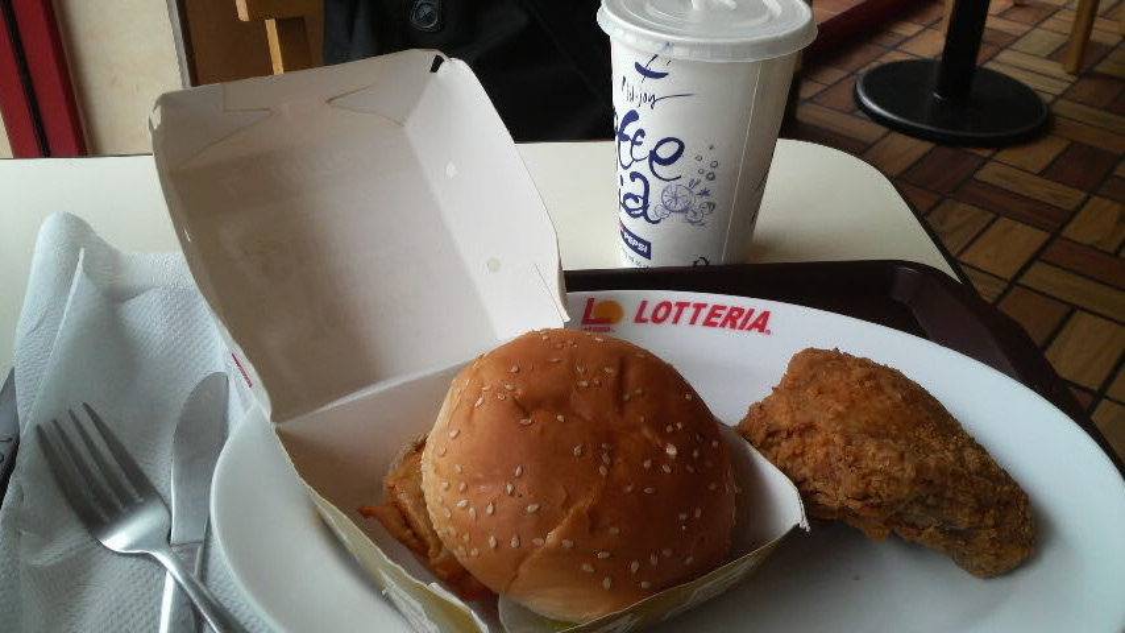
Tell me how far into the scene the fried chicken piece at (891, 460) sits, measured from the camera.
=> About 16.2 in
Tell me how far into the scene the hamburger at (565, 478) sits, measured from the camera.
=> About 15.7 in
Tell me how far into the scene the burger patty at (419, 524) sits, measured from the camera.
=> About 16.7 in
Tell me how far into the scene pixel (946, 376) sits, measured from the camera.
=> About 18.7 in
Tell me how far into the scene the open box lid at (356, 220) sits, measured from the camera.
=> About 19.5 in
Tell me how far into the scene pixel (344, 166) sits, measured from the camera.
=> About 19.5 in
